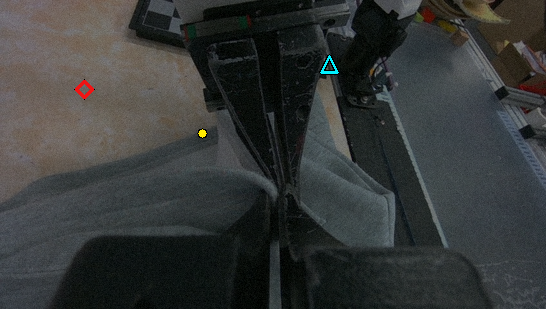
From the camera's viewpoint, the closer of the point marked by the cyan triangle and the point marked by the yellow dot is the point marked by the yellow dot.
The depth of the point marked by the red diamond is 34.0 cm.
